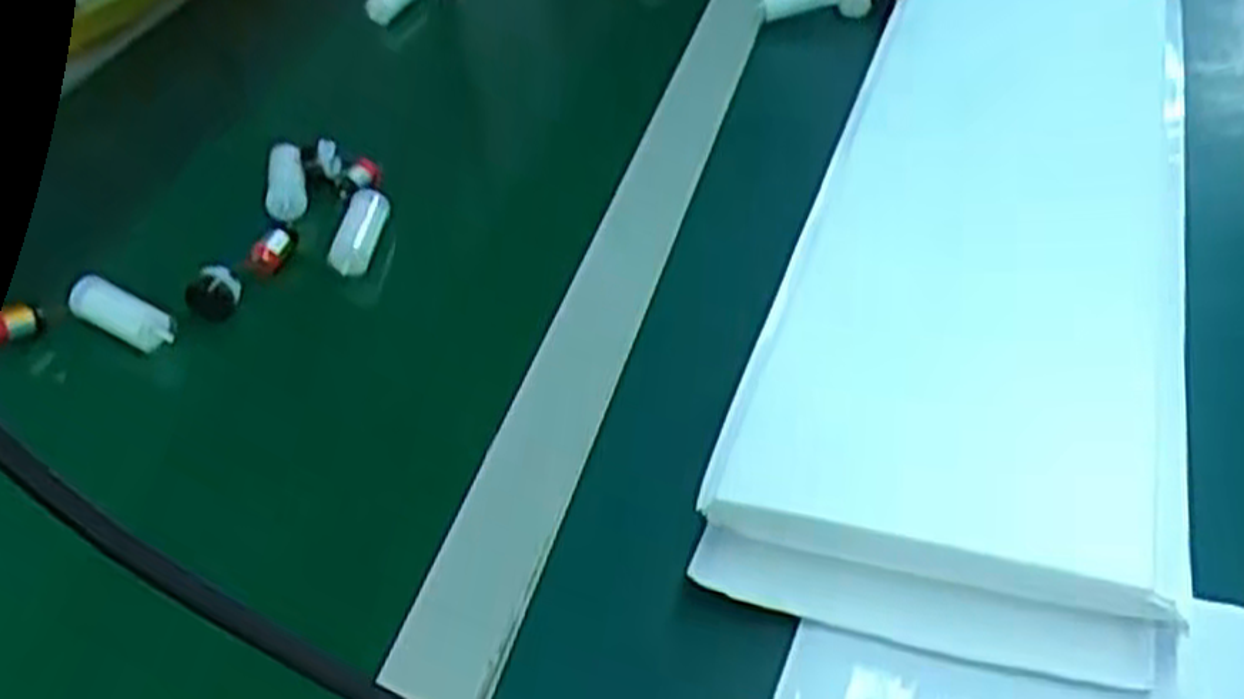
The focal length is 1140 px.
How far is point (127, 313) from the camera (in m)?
0.539
